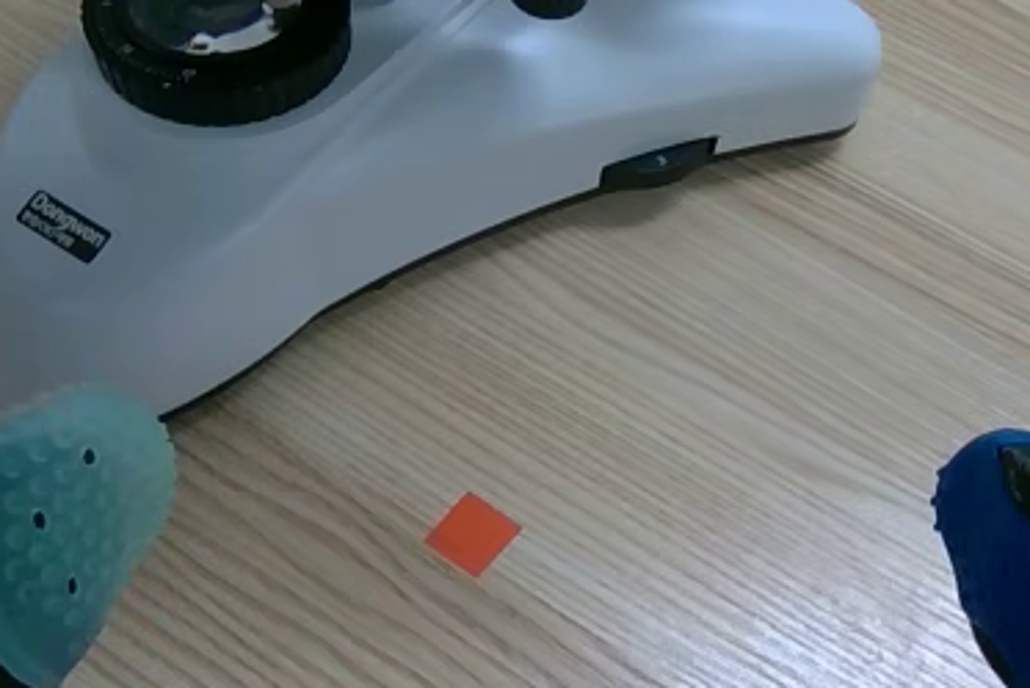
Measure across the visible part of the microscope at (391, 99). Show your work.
True size ≈ 25.7 cm
Edges: (17, 99), (862, 99)
Size in pixels = 862 − 17 = 845 px
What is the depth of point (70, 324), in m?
0.265
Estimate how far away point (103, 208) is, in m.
0.267
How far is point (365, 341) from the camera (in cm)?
32.6
